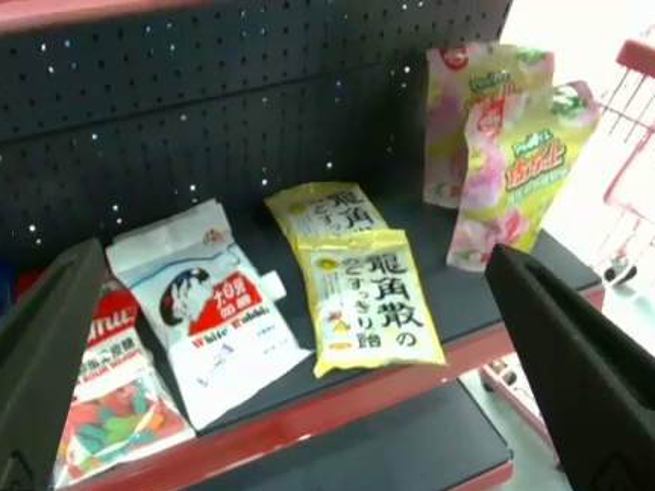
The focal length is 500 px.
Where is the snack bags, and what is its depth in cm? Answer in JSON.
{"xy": [361, 296], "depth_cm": 54.3}
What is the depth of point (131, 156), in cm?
56.6
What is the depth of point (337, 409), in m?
0.511
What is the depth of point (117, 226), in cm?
61.7
